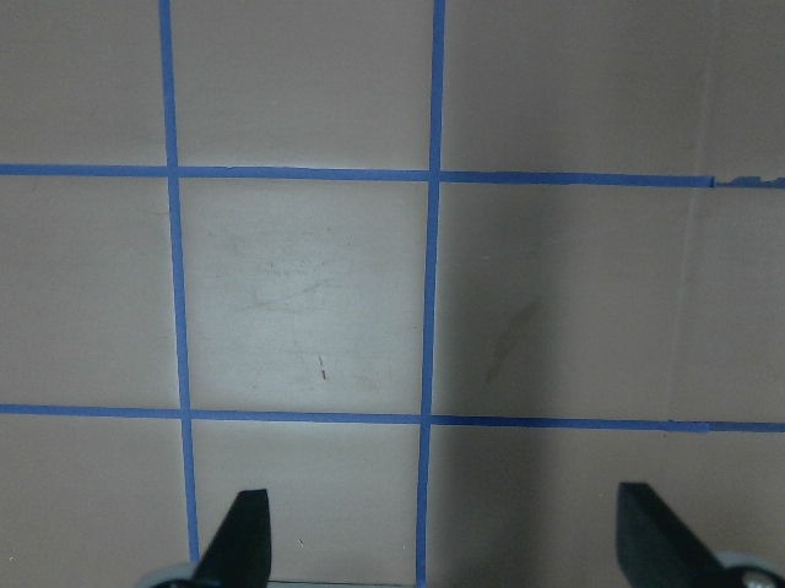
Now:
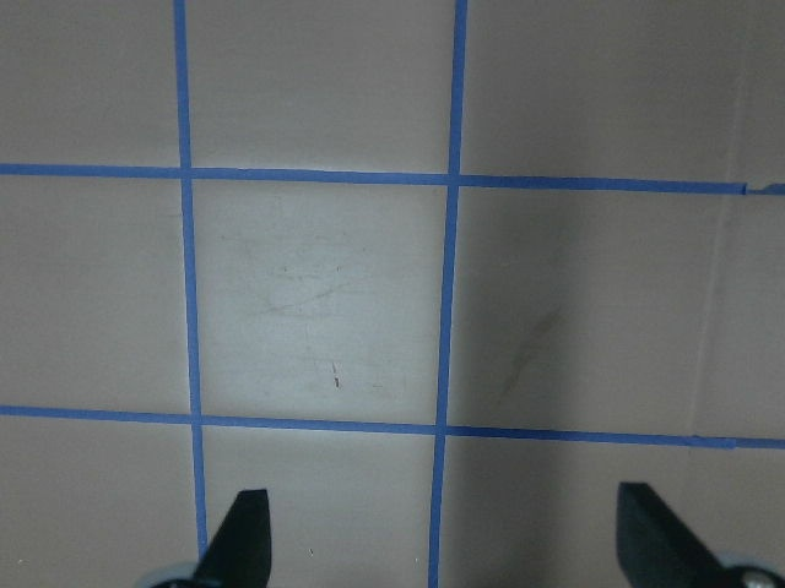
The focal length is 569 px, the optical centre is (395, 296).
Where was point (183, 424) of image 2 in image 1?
[173, 419]
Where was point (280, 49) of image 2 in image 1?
[264, 50]
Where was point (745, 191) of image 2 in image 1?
[713, 184]
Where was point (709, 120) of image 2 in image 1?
[678, 116]
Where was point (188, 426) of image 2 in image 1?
[177, 421]
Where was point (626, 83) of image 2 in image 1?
[598, 82]
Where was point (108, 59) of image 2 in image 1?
[94, 60]
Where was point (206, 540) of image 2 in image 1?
[198, 534]
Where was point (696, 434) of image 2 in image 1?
[671, 419]
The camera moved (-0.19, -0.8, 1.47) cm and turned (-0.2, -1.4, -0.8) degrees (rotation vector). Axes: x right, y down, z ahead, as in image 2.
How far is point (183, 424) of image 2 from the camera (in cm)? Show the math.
In image 1: (173, 419)
Lens distortion: small
Without the rotation = (173, 419) rotated by (0.2, 1.4, 0.8) degrees = (187, 413)
Shift in y = 413 - 424 = -11 px
Pixels from centre = 413 - 296 = 117 px
Depth = (focal length * move down - pixels from centre * move ahead) / shift = (569 * (-0.8) - 117 * 1.47) / (-11) = (-455.2 - 171.99) / (-11) = -627.19 / (-11) = 57.0 cm
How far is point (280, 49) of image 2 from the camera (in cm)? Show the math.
In image 1: (264, 50)
Lens distortion: small
Without the rotation = (264, 50) rotated by (0.2, 1.4, 0.8) degrees = (282, 47)
Shift in x = 282 - 280 = 2 px, too small to triangulate
Depth ≈ 48.6 cm
